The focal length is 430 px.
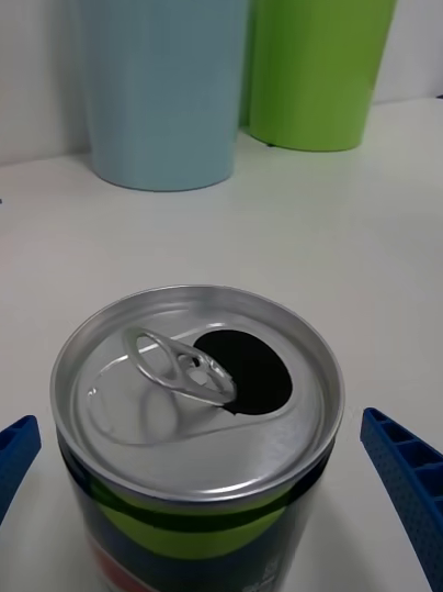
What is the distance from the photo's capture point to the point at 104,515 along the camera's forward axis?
0.066 meters

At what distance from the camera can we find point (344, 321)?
259 mm

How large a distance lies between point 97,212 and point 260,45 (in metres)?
0.298

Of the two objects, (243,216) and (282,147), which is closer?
(243,216)

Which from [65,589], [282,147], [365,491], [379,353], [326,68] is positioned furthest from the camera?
[282,147]

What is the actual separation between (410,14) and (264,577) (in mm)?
854

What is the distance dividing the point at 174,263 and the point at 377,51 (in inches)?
14.98

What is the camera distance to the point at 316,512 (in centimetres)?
16.1

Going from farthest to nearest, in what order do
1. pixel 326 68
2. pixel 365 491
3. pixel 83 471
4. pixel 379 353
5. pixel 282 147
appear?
pixel 282 147 → pixel 326 68 → pixel 379 353 → pixel 365 491 → pixel 83 471

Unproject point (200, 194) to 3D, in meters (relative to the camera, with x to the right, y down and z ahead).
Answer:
(-0.021, -0.098, 0.418)

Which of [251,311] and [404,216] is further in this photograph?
[404,216]

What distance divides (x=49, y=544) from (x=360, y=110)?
0.545 metres

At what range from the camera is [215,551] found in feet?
0.218

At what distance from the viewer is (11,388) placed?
0.205 meters

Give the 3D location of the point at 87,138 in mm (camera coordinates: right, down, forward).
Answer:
(-157, -183, 499)

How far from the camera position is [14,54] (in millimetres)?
413

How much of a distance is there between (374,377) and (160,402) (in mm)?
172

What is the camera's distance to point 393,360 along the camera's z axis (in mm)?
232

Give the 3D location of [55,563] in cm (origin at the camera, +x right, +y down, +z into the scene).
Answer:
(-5.6, 9.1, 14.1)

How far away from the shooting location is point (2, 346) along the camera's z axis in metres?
0.228

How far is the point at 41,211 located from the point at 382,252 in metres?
0.287

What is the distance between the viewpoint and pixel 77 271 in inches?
11.60

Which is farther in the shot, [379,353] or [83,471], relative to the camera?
[379,353]
